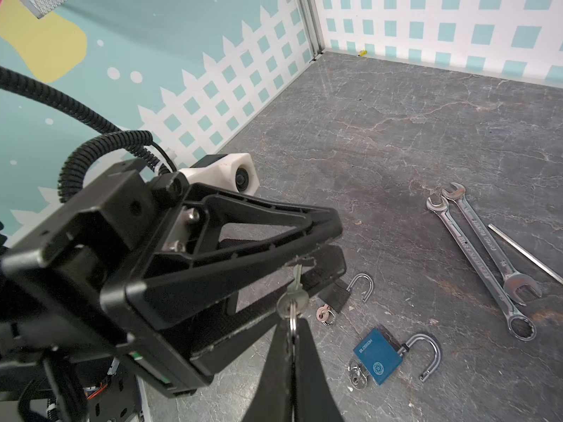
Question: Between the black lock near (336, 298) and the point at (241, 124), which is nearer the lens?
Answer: Looks like the black lock near (336, 298).

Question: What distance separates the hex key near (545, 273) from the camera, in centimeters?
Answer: 23.2 cm.

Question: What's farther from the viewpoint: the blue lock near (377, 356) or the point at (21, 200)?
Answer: I'd go with the point at (21, 200).

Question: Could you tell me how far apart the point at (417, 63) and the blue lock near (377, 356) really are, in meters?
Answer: About 0.543 m, straight-line.

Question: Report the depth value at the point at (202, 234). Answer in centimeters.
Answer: Estimated at 11.3 cm.

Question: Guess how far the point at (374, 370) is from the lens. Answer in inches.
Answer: I'd estimate 9.6 in.

